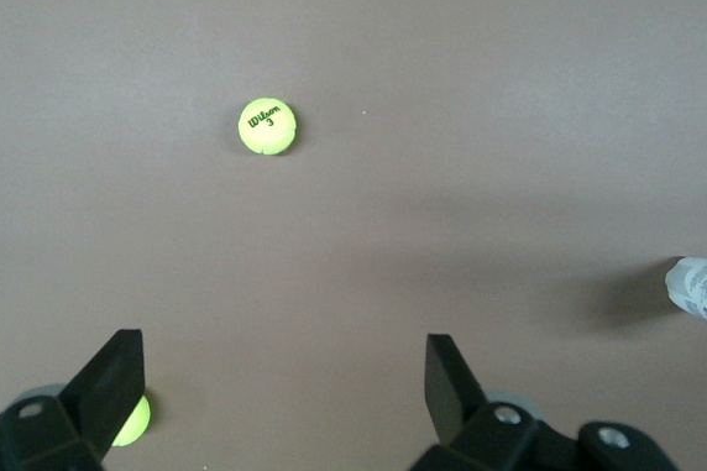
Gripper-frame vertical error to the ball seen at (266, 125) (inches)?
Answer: The up/down move of the end effector in its own frame that lines it up with the ball seen at (266, 125) is 3.5 in up.
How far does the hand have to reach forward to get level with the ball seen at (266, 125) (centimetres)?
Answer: The ball seen at (266, 125) is 40.0 cm ahead.
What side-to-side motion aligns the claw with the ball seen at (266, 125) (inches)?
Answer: Roughly 1.9 in left for the ball seen at (266, 125).
